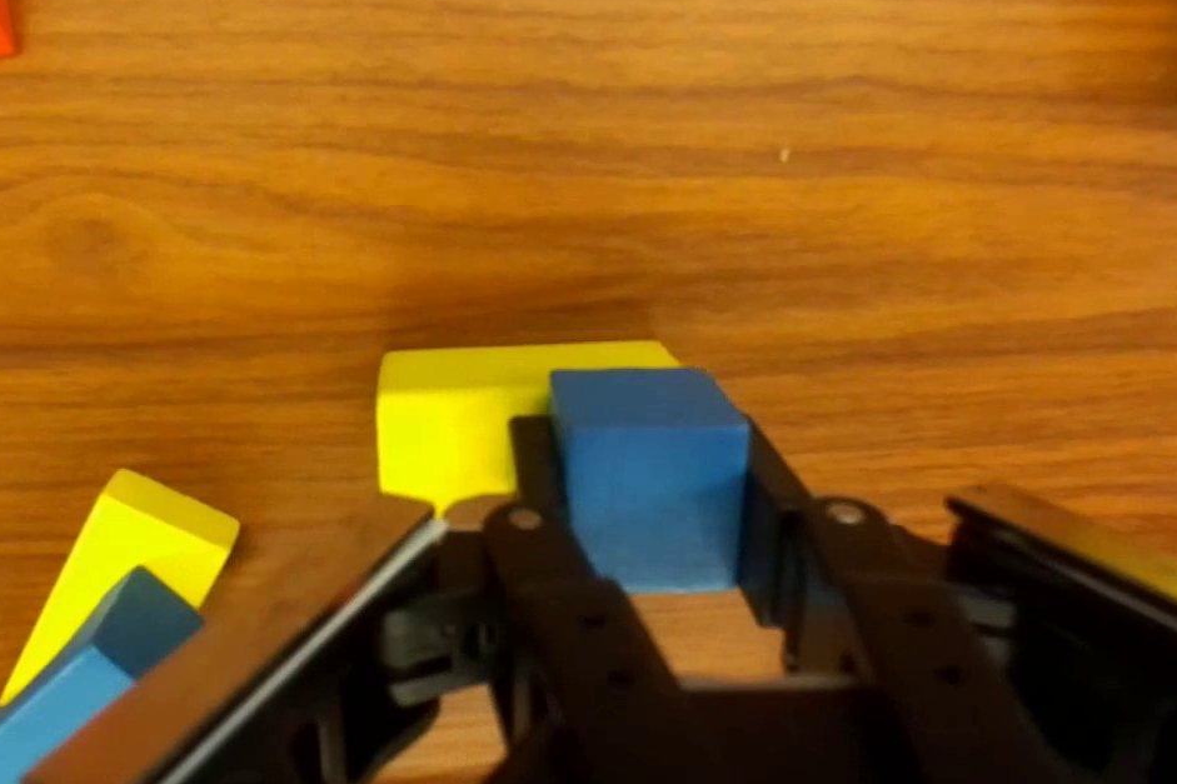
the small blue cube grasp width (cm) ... 3
